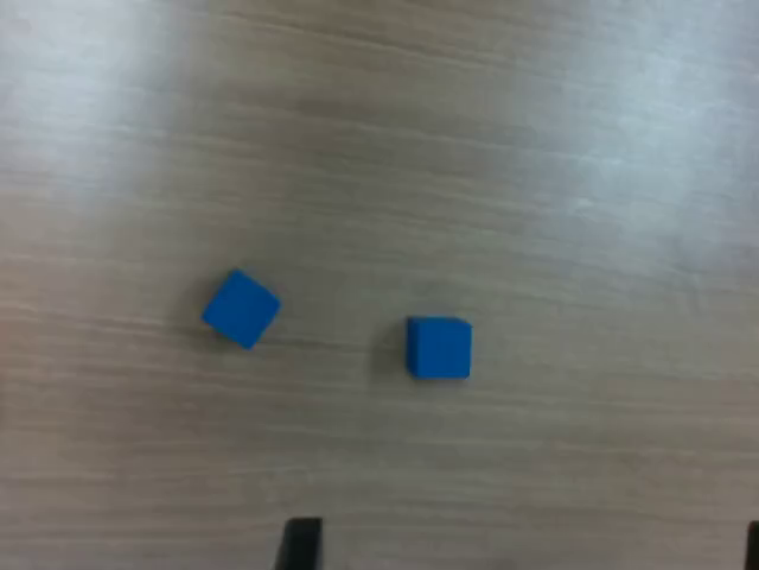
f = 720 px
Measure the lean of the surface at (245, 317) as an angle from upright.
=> 89°
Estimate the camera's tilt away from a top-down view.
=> 12°
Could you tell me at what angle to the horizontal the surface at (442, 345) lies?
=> 4°
